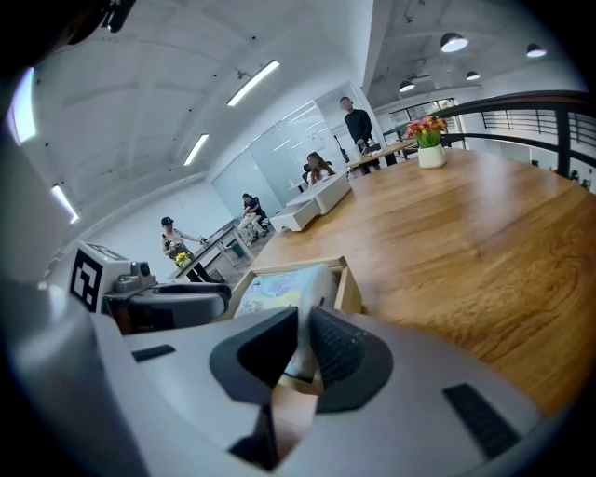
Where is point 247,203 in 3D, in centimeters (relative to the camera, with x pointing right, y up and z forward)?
(-150.6, 88.8, 359.4)

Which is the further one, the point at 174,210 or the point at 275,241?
the point at 174,210

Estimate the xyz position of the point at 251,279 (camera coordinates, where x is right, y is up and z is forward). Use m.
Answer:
(-0.082, -0.068, 0.212)

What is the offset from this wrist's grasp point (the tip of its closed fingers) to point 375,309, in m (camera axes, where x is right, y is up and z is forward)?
(0.095, -0.036, 0.041)

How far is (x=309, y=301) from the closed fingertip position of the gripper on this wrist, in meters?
0.012

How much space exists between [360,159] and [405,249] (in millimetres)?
1665

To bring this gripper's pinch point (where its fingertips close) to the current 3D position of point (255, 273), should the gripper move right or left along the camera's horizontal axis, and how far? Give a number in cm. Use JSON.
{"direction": "left", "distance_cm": 6.9}

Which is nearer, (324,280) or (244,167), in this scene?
(324,280)

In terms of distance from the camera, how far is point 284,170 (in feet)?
11.590

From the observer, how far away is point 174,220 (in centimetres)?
336.4

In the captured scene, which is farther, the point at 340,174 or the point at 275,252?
the point at 340,174

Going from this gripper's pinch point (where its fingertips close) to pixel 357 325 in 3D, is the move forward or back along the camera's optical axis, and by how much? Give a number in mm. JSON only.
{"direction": "back", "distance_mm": 37}

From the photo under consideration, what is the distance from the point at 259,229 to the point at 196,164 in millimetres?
3248

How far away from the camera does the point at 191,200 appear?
384.7 centimetres

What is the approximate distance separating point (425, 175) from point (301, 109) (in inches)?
142.62

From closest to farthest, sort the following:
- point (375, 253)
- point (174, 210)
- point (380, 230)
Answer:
1. point (375, 253)
2. point (380, 230)
3. point (174, 210)

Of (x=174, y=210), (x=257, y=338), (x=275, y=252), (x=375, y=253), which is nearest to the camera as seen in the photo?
(x=257, y=338)

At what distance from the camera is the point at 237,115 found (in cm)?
285.4

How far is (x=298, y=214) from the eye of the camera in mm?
442

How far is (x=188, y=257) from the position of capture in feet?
5.104

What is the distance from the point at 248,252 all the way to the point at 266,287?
2508mm

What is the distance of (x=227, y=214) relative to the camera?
480.8cm

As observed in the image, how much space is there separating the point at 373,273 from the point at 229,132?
4767 millimetres

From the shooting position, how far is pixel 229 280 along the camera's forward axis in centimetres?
242.5

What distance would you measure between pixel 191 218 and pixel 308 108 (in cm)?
458.7

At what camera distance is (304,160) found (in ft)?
10.793

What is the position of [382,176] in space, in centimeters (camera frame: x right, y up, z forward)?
(36.0, 27.1, 55.9)
